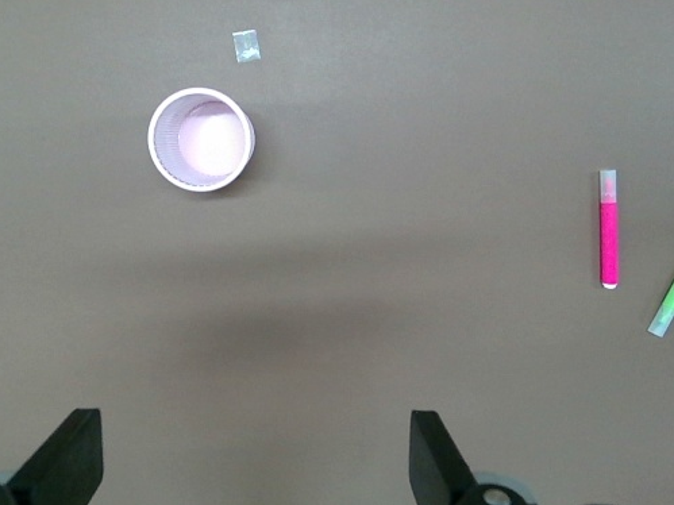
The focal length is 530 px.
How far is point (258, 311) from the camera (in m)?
0.584
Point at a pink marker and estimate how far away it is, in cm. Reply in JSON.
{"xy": [608, 174], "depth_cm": 55.7}
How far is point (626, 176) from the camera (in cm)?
56.0
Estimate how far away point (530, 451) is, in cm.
61.3
